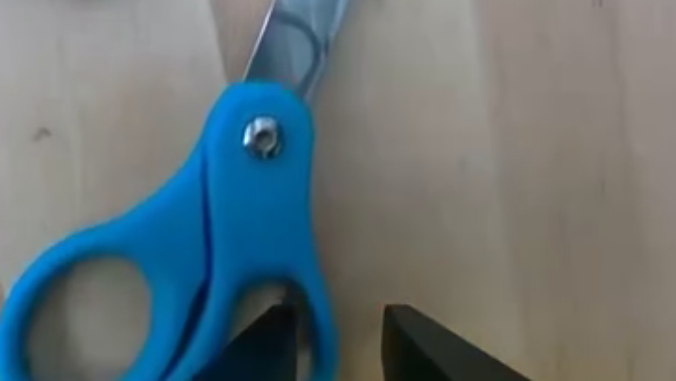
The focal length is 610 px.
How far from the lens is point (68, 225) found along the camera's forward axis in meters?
0.090

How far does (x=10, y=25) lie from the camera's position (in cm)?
8.5

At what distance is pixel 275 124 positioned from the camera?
3.67 inches

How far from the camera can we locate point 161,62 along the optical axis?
0.092 m

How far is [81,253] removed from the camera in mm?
89

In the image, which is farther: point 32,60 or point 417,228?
point 417,228

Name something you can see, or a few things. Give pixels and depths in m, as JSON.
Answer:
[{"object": "blue-handled scissors", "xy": [191, 281], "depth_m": 0.093}]

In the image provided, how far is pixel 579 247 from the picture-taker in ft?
0.385

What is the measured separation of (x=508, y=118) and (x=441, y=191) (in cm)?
1.8

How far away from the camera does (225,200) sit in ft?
0.304

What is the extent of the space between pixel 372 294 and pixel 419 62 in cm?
4.0

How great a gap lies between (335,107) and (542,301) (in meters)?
0.054

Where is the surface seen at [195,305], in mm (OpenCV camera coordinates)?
(-23, 18, 95)

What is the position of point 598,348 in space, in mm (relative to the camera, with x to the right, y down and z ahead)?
(51, 31, 121)

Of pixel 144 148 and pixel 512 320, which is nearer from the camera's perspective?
pixel 144 148

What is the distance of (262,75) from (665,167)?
0.080 m

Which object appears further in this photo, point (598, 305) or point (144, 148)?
point (598, 305)

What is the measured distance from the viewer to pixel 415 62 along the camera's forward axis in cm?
10.4
